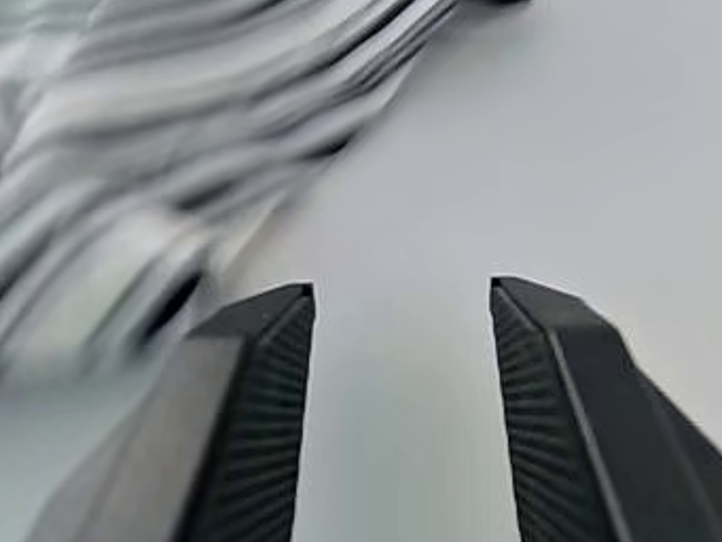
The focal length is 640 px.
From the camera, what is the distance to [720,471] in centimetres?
5.9

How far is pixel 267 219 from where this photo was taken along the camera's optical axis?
0.142 m

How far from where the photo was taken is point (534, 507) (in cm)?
7.4

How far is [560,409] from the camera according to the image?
0.066m

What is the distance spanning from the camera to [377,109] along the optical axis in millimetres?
140

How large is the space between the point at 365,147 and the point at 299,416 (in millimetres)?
75

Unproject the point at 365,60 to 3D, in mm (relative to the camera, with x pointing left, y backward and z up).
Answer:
(-1, -140, 47)

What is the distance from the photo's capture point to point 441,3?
0.138 meters

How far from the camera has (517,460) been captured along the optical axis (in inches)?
3.18

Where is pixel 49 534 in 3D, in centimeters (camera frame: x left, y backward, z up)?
(2.8, -6.3, -2.3)

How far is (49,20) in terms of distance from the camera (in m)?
0.159

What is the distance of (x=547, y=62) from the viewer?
0.461ft

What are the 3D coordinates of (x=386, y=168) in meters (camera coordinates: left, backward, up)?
(-0.006, -0.141, 0.023)
